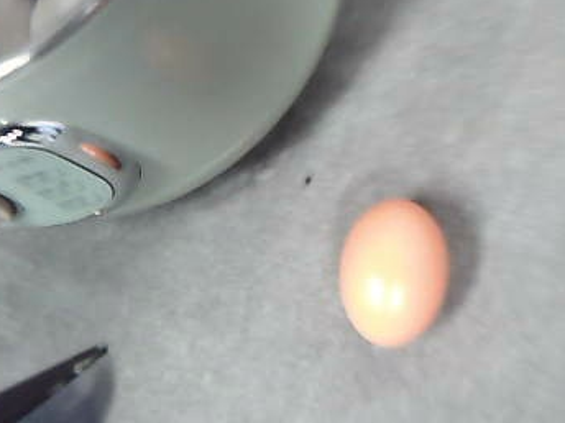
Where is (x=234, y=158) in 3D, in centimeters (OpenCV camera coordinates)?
(-2.1, -2.3, 32.8)

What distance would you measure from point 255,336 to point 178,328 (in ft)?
0.127

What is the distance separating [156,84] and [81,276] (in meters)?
0.141

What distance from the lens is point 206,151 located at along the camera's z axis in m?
0.313

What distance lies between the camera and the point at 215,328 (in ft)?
1.120

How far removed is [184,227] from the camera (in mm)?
363

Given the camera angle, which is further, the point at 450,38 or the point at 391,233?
the point at 450,38

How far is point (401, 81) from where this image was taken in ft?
1.111

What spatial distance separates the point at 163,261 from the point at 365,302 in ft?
0.392

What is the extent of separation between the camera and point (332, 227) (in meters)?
0.333

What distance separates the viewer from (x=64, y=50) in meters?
0.244

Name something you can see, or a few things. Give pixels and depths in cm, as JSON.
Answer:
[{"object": "egg", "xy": [395, 269], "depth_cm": 27.8}]

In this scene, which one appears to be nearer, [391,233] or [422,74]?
[391,233]

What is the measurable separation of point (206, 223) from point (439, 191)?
113 millimetres

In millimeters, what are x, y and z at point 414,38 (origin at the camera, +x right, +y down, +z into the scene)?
(62, -81, 342)

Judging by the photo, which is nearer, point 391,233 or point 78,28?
point 78,28

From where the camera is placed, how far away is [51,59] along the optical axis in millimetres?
245

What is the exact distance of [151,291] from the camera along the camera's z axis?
1.180ft
